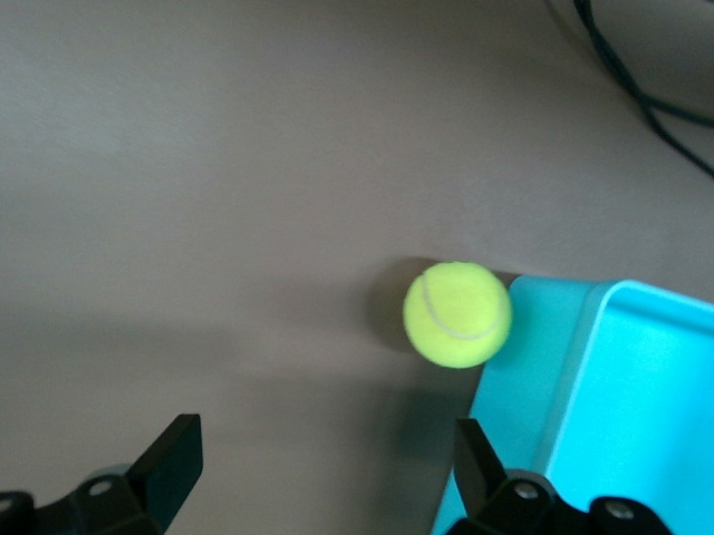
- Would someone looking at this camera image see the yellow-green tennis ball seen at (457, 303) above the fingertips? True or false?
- True.
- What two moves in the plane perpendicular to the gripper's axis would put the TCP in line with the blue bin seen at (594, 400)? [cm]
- It's 20.0 centimetres to the right and 6.6 centimetres down in the gripper's frame.
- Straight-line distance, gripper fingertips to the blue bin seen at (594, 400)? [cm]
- 27.2 centimetres in a straight line.
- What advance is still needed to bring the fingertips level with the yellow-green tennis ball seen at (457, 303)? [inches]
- I'd say 3.7 inches.
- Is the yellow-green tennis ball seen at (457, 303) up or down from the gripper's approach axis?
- Move up.
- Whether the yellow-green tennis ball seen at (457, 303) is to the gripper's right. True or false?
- true
